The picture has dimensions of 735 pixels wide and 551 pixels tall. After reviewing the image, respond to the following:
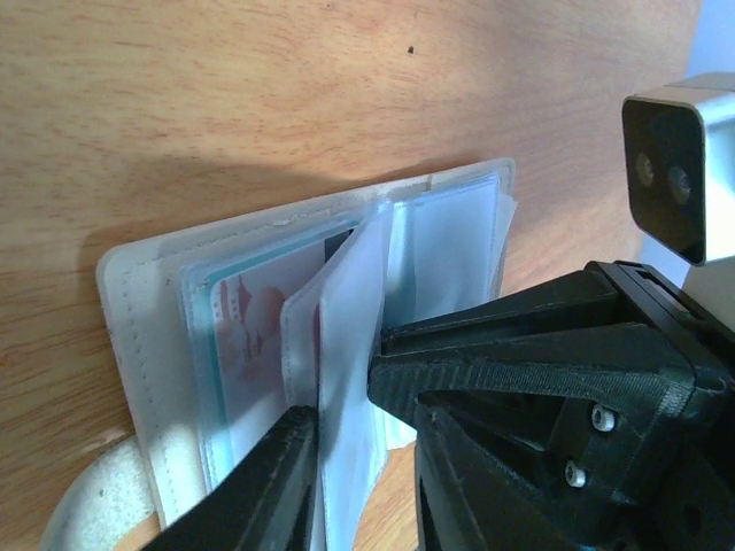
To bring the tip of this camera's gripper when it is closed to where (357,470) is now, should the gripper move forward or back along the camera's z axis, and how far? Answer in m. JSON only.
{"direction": "forward", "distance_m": 0.029}

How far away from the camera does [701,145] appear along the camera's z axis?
10.1 centimetres

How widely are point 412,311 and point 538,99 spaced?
12.6 cm

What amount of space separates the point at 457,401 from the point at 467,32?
12.4cm

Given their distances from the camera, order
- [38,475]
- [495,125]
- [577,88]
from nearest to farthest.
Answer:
[38,475] → [495,125] → [577,88]

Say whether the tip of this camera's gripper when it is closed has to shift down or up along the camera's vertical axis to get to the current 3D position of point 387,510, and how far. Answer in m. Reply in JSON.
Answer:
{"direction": "down", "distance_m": 0.070}

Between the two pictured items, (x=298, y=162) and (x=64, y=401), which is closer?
(x=64, y=401)

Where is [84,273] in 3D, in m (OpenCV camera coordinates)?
(-0.050, 0.000, 0.080)

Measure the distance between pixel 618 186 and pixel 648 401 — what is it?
0.32 m

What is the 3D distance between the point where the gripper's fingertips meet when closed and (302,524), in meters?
0.02

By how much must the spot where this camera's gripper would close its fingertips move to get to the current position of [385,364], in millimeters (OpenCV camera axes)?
(6, -7, 34)

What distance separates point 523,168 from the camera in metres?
0.21

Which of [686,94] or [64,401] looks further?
[686,94]

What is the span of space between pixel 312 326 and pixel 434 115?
9.1 centimetres

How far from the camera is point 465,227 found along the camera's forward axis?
16.7 cm

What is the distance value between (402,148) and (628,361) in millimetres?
86

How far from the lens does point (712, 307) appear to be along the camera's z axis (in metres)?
0.14

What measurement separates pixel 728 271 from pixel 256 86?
138 mm

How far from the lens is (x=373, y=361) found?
133mm

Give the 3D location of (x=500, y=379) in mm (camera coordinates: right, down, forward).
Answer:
(36, 29, 120)

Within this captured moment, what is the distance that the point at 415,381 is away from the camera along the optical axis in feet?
0.42

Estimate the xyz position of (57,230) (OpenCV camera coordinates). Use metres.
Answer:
(-0.051, -0.007, 0.075)

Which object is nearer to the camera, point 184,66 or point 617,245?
point 184,66

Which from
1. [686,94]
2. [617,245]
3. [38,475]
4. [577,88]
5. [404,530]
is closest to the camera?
[38,475]

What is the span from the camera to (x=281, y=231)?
0.358 ft

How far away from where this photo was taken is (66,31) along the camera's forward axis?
0.227 feet

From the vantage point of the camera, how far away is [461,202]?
161 millimetres
